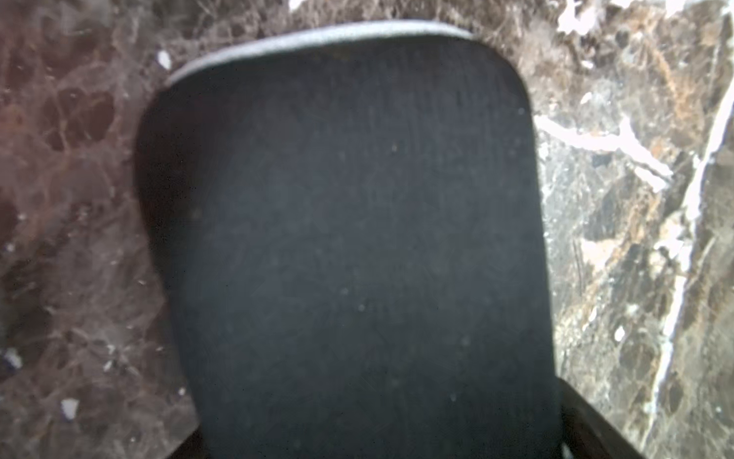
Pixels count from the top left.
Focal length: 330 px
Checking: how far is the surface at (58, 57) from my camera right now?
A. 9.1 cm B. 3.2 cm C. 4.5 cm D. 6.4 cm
A
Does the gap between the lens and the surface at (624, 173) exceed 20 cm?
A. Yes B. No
B
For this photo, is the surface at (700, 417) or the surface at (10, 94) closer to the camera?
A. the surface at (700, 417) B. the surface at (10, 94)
B
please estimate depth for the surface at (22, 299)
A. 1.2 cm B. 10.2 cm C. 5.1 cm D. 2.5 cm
B
